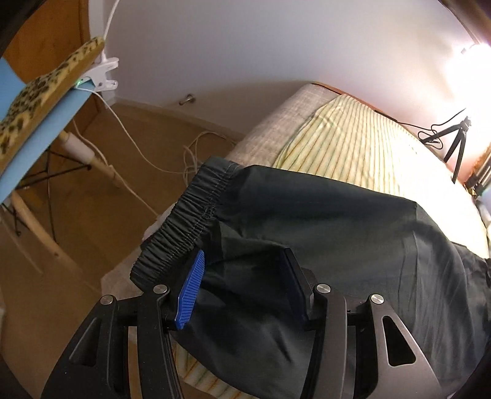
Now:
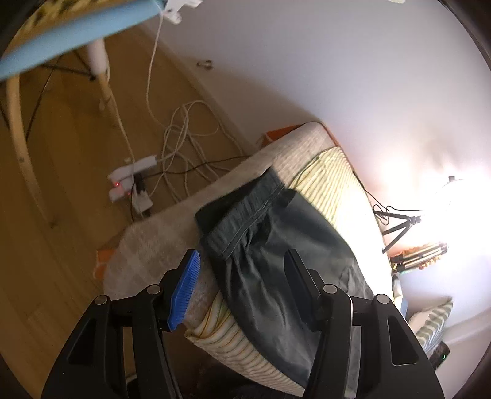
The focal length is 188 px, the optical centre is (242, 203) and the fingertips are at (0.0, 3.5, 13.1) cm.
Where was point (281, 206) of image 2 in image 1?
[234, 199]
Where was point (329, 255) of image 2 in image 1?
[361, 226]
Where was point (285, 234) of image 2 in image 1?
[259, 232]
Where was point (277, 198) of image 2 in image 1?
[224, 192]
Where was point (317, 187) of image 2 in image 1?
[324, 145]
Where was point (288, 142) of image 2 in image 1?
[269, 119]
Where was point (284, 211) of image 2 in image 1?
[244, 203]
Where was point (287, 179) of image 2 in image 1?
[269, 157]
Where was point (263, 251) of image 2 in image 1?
[229, 267]
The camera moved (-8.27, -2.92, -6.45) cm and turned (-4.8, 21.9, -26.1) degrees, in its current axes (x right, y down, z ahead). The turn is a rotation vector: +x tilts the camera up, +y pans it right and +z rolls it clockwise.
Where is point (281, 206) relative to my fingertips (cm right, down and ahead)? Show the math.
Same point in image 1: (234, 199)
Lens distortion: small
Corrected for the turn = (234, 199) rotated by (4.8, -21.9, 26.1) degrees = (166, 162)
Shift in x = 166 − 281 = -115 px
Pixels from centre = 166 − 242 = -76 px
Depth = (focal length × move right − pixels from centre × move ahead) / shift = (188 × (-8.27) − (-76) × (-6.45)) / (-115) = (-1554.76 − 490.2) / (-115) = -2044.96 / (-115) = 17.8 cm
Right of the camera = (x − centre x) × depth / focal length = (281 − 242) × 17.8 / 188 = 3.7 cm
Down from the camera = (y − centre y) × depth / focal length = (206 − 203) × 17.8 / 188 = 0.3 cm
Offset = (right, down, depth) − fingertips = (3.7, 0.3, 17.8) − (0.0, 3.5, 13.1) = (3.7, -3.2, 4.7) cm
Is that point where the fingertips would close? no
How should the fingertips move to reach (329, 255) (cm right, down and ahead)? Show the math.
Same point in image 1: (361, 226)
Lens distortion: significant, but it mostly cancels in the depth
Corrected for the turn = (361, 226) rotated by (4.8, -21.9, 26.1) degrees = (263, 237)
Shift in x = 263 − 329 = -66 px
Pixels from centre = 263 − 242 = 21 px
Depth = (focal length × move right − pixels from centre × move ahead) / shift = (188 × (-8.27) − 21 × (-6.45)) / (-66) = (-1554.76 − (-135.45)) / (-66) = -1419.31 / (-66) = 21.5 cm
Right of the camera ≈ 11.1 cm
Down from the camera ≈ 6.7 cm
Offset = (right, down, depth) − fingertips = (11.1, 6.7, 21.5) − (0.0, 3.5, 13.1) = (11.1, 3.2, 8.4) cm
Is that point where the fingertips would close? no
